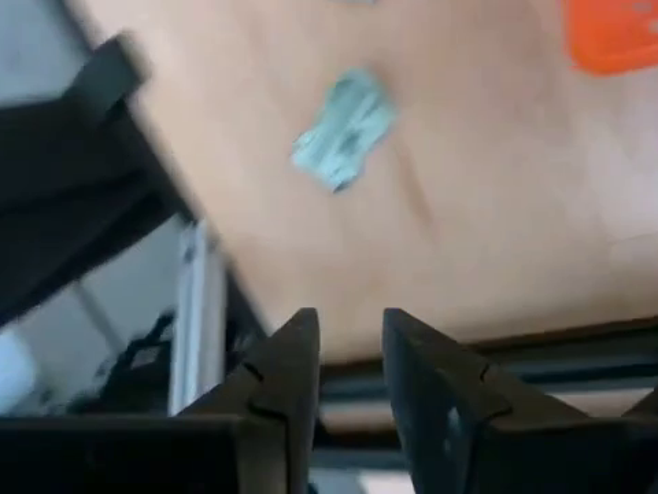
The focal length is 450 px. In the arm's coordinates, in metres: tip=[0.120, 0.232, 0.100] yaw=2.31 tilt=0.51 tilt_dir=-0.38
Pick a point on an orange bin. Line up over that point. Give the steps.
Orange bin: at (629, 34)
Where the gripper would land: (445, 167)
Gap right in the image ~ 0.045 m
Gap up in the image ~ 0.060 m
Image right, in the arm's axes = (cos(yaw), sin(yaw)) = (cos(2.31), sin(2.31)) = (-0.674, 0.739)
Image up, in the arm's axes = (-sin(yaw), cos(yaw)) = (-0.739, -0.674)
Move = gap right * image right + gap up * image up = 0.045 * (-0.674, 0.739) + 0.060 * (-0.739, -0.674) = (-0.075, -0.007) m
Goal = tip + move = (0.120, 0.232) + (-0.075, -0.007) = (0.045, 0.225) m
Distance to move = sqrt((-0.075)**2 + (-0.007)**2) = 0.075 m
Lined up already (within 0.02 m)? 0.075 >= 0.02, so no
